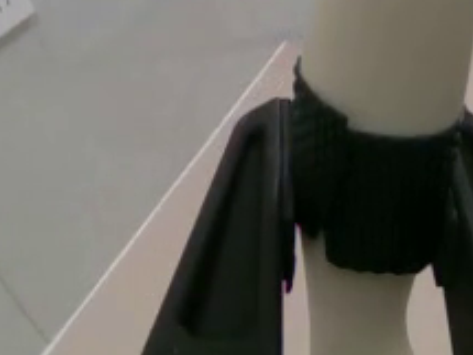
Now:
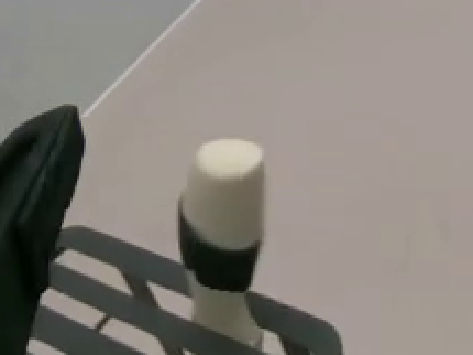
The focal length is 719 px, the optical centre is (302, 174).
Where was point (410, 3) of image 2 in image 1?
hidden
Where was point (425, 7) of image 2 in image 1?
hidden
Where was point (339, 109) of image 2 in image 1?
hidden
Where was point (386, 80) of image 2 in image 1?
hidden
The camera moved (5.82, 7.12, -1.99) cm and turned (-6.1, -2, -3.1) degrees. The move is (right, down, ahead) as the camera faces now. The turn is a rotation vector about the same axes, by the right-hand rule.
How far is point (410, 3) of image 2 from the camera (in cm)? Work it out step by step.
In image 1: hidden, so can't triangulate
Depth ≈ 81.1 cm
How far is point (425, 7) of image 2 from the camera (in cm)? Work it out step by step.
In image 1: hidden, so can't triangulate
Depth ≈ 79.5 cm
